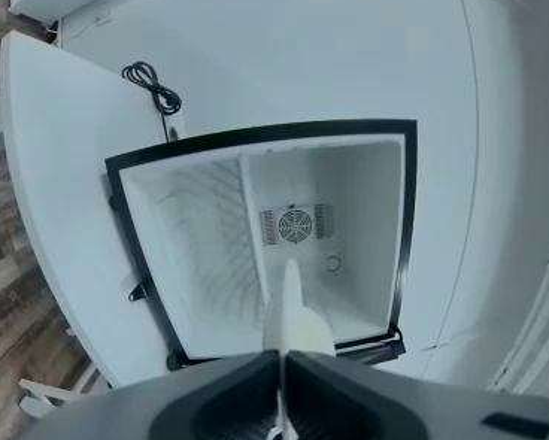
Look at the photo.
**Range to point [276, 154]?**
488 millimetres

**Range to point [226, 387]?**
66 millimetres

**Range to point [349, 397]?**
57 millimetres

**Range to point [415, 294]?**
1168 millimetres

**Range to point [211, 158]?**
299 millimetres

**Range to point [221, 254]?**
550 millimetres

